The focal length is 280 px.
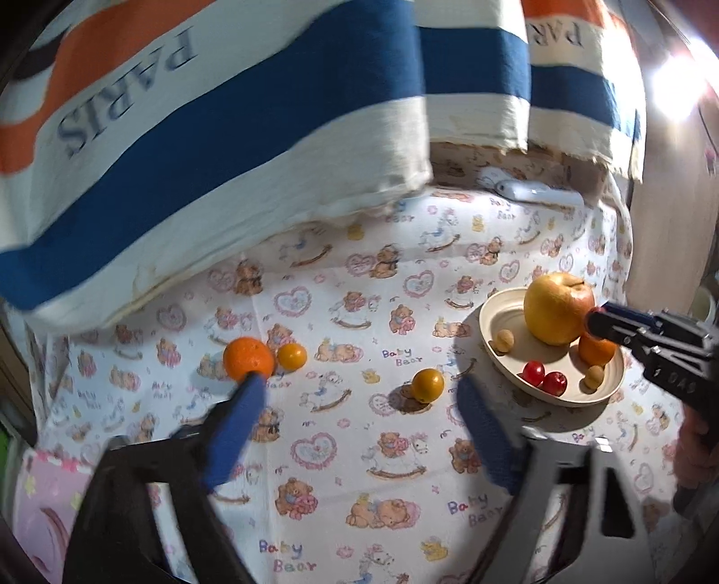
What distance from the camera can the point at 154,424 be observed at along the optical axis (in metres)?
0.197

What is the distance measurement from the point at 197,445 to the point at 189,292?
8.29 inches

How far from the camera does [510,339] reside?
0.255m

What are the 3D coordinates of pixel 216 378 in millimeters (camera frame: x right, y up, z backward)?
(-149, -82, -255)

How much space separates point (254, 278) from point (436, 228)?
18.1cm

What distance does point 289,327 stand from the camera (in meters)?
0.278

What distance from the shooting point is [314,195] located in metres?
0.139

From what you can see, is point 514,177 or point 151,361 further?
point 514,177

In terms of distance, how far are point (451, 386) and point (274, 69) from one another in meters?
0.286

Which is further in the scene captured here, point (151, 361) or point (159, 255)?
point (151, 361)

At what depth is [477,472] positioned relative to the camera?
0.166 m

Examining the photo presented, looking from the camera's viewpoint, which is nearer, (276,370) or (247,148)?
(247,148)

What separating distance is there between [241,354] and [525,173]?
1.613 feet

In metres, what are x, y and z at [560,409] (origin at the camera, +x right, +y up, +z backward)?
(0.195, -0.105, -0.198)

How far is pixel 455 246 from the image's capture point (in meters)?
0.276

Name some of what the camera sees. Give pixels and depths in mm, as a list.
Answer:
- small yellow-orange fruit [427,385]: 219 mm
- tangerine [248,358]: 232 mm
- plate [499,315]: 311 mm
- smaller orange fruit [291,356]: 258 mm

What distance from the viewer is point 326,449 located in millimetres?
194

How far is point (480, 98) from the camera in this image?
0.160 meters
